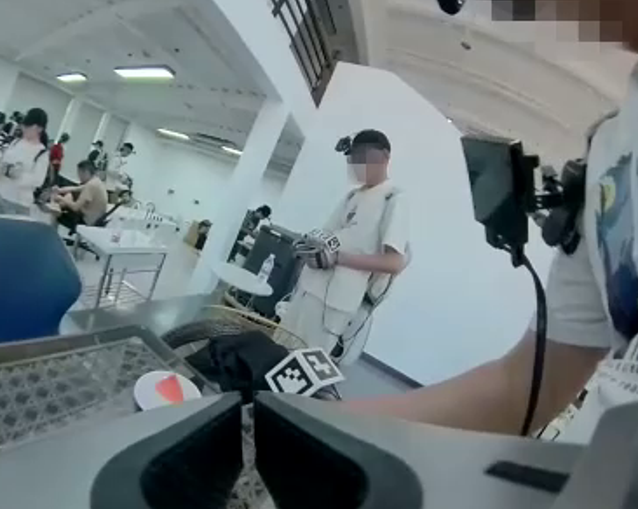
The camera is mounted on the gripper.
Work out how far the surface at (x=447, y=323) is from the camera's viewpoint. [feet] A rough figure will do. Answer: approx. 10 ft
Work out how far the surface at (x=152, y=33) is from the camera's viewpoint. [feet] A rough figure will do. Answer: approx. 7 ft
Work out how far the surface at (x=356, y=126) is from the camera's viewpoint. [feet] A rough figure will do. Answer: approx. 11 ft
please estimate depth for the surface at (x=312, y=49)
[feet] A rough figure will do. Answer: approx. 10 ft
